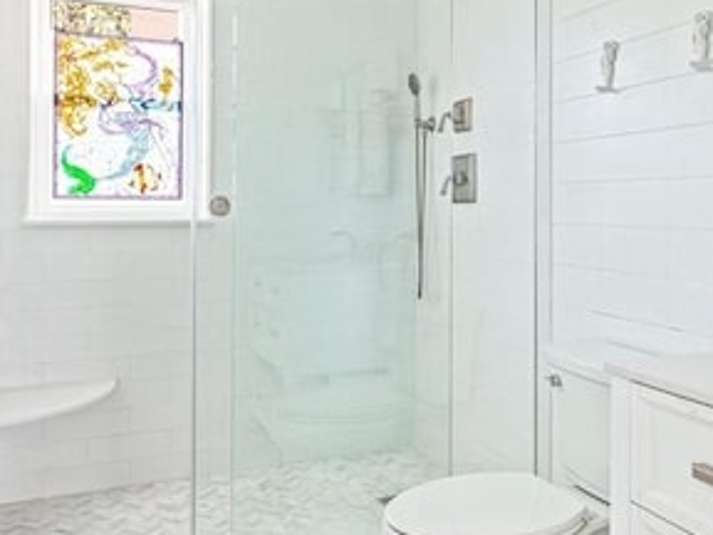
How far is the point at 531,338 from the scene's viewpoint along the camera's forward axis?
264 centimetres

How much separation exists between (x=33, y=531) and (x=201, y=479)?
2.17ft

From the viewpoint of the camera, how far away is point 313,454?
97.5 inches

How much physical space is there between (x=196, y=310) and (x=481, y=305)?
1.04 meters

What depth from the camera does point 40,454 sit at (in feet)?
10.4

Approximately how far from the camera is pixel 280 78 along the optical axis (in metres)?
2.33

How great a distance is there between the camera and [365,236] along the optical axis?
98.3 inches

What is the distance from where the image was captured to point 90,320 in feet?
10.5

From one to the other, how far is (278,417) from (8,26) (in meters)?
1.88

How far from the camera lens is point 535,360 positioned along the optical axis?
2630mm

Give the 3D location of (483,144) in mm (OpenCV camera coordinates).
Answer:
(466, -448, 2785)

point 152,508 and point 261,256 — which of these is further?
point 152,508

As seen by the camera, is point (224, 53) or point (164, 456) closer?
point (224, 53)

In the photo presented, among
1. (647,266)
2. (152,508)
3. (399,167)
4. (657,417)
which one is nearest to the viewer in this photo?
(657,417)

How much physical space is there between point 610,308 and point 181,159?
2.01 metres

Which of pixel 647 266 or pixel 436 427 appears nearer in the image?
pixel 647 266

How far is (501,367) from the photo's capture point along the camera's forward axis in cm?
277

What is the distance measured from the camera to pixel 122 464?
130 inches

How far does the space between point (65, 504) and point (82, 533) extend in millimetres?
353

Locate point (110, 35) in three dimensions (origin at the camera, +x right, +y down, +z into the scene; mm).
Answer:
(-1039, -985, 3286)

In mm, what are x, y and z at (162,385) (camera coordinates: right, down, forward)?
(-806, 484, 3333)

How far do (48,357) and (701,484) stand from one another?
2.61m

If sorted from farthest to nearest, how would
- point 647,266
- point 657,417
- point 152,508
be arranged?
point 152,508
point 647,266
point 657,417
